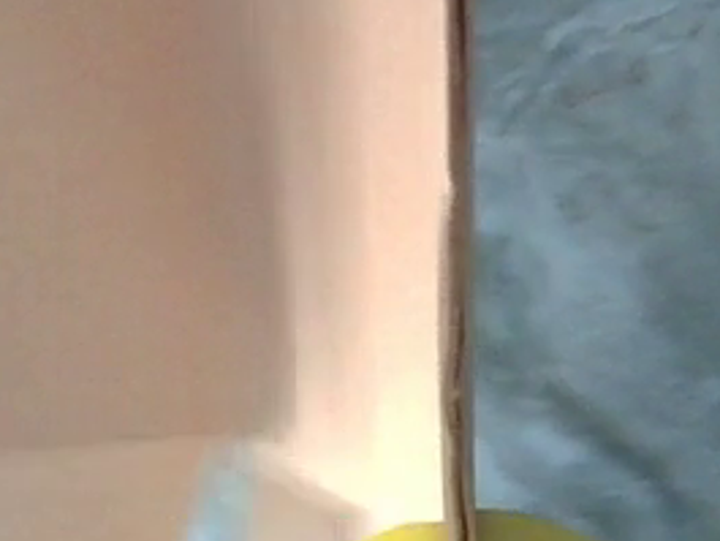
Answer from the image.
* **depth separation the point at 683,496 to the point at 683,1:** 0.081 metres
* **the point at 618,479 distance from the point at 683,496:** 0.032 metres
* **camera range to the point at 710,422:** 0.387 metres
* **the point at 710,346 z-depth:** 0.397 metres
